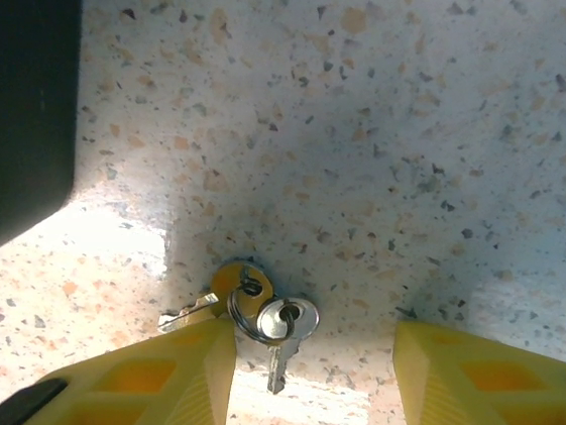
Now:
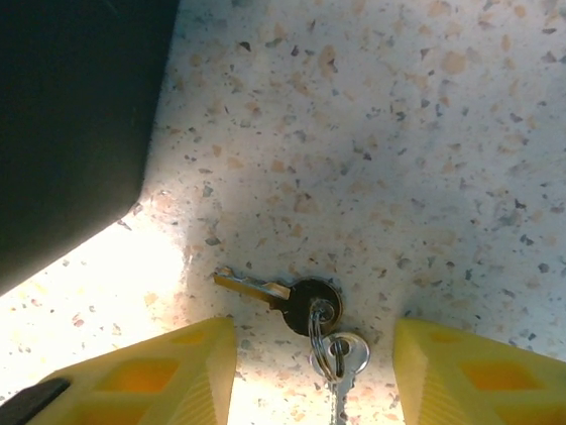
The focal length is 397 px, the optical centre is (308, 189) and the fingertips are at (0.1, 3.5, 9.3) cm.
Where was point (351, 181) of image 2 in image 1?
[259, 154]
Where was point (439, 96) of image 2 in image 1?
[342, 57]
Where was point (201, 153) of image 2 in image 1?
[99, 134]
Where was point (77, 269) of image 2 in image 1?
out of view
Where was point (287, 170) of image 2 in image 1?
[191, 146]
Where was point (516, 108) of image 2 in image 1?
[424, 66]
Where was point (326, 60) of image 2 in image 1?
[217, 24]
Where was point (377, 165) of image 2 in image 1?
[285, 135]
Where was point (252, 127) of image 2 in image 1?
[149, 103]
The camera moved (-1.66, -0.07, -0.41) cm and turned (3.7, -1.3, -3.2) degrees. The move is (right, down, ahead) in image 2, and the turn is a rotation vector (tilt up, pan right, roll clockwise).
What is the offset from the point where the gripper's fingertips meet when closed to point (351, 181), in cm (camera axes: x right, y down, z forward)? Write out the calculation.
Same point in image 1: (259, 154)
Lens distortion: small
With the camera's turn undone = (259, 154) rotated by (-3.7, 1.3, 3.2) degrees = (270, 177)
Shift in x = 270 − 351 = -81 px
Pixels from centre = 270 − 308 = -38 px
Depth = (focal length × move right − pixels from centre × move ahead) ÷ shift = (397 × (-1.66) − (-38) × (-0.41)) ÷ (-81) = (-659.02 − 15.58) ÷ (-81) = -674.6 ÷ (-81) = 8.3 cm
Right of the camera = (x − centre x) × depth ÷ focal length = (351 − 308) × 8.3 ÷ 397 = 0.9 cm
Down from the camera = (y − centre y) × depth ÷ focal length = (181 − 189) × 8.3 ÷ 397 = -0.2 cm
From the fingertips = (right, down, depth) − fingertips = (0.9, -0.2, 8.3) − (0.1, 3.5, 9.3) = (0.8, -3.7, -1.0) cm
If I closed now, would that point be between the fingertips? no
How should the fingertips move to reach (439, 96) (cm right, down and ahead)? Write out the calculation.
Same point in image 1: (342, 57)
Lens distortion: small
With the camera's turn undone = (342, 57) rotated by (-3.7, 1.3, 3.2) degrees = (357, 87)
Shift in x = 357 − 439 = -82 px
Pixels from centre = 357 − 308 = 49 px
Depth = (focal length × move right − pixels from centre × move ahead) ÷ shift = (397 × (-1.66) − 49 × (-0.41)) ÷ (-82) = (-659.02 − (-20.09)) ÷ (-82) = -638.93 ÷ (-82) = 7.8 cm
Right of the camera = (x − centre x) × depth ÷ focal length = (439 − 308) × 7.8 ÷ 397 = 2.6 cm
Down from the camera = (y − centre y) × depth ÷ focal length = (96 − 189) × 7.8 ÷ 397 = -1.8 cm
From the fingertips = (right, down, depth) − fingertips = (2.6, -1.8, 7.8) − (0.1, 3.5, 9.3) = (2.5, -5.3, -1.5) cm
If I closed now, would that point be between the fingertips? no
